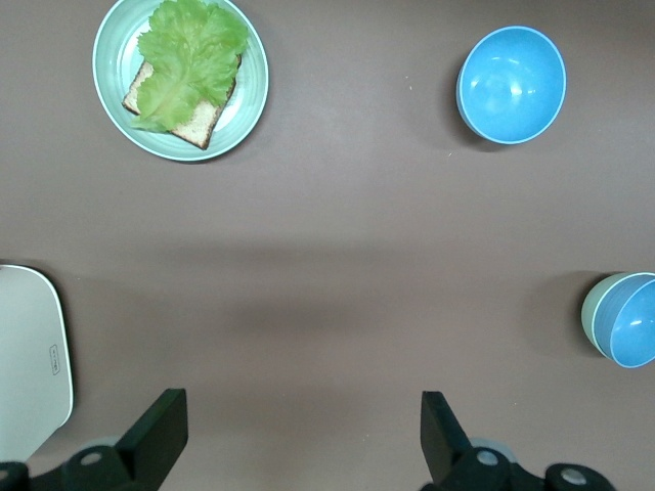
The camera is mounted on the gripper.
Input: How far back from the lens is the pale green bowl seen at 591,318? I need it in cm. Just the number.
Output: 55.5
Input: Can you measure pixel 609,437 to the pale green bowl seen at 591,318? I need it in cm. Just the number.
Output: 24.4
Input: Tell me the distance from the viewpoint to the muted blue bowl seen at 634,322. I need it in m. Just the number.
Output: 0.585
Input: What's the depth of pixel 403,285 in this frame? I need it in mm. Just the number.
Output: 563
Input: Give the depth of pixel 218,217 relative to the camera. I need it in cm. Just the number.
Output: 52.5
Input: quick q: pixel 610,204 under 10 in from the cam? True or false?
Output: False
